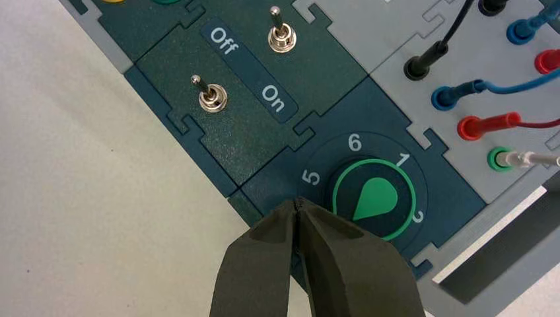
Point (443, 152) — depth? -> 0.158 m
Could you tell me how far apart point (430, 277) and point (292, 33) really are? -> 0.159 m
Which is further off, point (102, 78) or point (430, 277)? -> Point (102, 78)
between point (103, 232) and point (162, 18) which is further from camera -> Point (103, 232)
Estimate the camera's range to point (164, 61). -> 0.168 m
